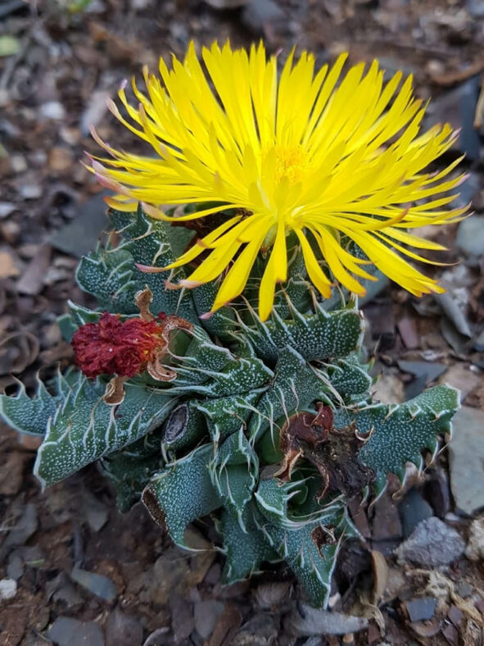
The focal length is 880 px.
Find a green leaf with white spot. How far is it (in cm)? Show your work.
Pixel: (94, 427)
Opposite edges: (35, 461), (160, 393)
Size in pixels = √((160 − 35)² + (461 − 393)²) = 142 px
Actual size ≈ 2.1 cm
Distance = focal length × actual size ÷ size in pixels = 880 × 2.1 ÷ 142 = 13.0 cm
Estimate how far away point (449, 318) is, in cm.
17.7
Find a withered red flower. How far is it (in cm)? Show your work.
Pixel: (118, 345)
Opposite edges: (74, 352), (164, 338)
Size in pixels = √((164 − 74)² + (352 − 338)²) = 91 px
Actual size ≈ 1.3 cm
Distance = focal length × actual size ÷ size in pixels = 880 × 1.3 ÷ 91 = 12.6 cm
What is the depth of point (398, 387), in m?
0.169
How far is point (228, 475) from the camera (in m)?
0.132
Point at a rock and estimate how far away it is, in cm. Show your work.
Pixel: (321, 621)
Opposite edges: (284, 620), (367, 624)
Size in pixels = √((367 − 284)² + (624 − 620)²) = 83 px
Actual size ≈ 1.3 cm
Distance = focal length × actual size ÷ size in pixels = 880 × 1.3 ÷ 83 = 13.8 cm
